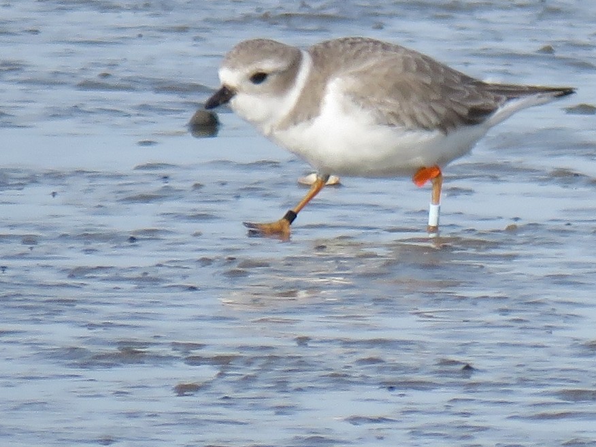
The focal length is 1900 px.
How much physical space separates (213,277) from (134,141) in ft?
7.92

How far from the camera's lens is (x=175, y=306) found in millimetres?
6708

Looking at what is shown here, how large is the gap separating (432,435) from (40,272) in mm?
2229

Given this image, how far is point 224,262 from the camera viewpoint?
743 cm

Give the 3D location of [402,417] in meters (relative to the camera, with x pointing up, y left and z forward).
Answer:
(-0.56, -0.30, 5.51)

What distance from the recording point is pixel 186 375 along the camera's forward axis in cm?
585

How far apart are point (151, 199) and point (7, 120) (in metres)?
1.60

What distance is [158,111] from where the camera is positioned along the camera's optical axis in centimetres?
1016

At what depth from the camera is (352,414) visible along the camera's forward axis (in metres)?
5.52

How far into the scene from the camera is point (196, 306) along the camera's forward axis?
673cm

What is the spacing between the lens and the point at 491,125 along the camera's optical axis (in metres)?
8.69

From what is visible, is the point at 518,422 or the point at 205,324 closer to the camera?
the point at 518,422

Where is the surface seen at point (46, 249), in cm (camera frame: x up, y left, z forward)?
(-10, 99, 746)

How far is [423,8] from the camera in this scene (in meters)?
13.1

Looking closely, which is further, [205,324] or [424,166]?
[424,166]

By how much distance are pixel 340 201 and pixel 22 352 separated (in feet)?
9.57

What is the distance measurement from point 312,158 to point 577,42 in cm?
450

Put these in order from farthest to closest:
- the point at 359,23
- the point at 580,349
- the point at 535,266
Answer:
1. the point at 359,23
2. the point at 535,266
3. the point at 580,349

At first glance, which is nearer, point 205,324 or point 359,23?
point 205,324

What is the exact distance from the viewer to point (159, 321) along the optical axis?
6.48 m

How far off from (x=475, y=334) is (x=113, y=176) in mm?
2800

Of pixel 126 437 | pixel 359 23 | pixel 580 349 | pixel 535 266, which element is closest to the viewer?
pixel 126 437

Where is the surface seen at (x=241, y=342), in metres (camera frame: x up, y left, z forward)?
(-0.39, 0.19, 6.26)
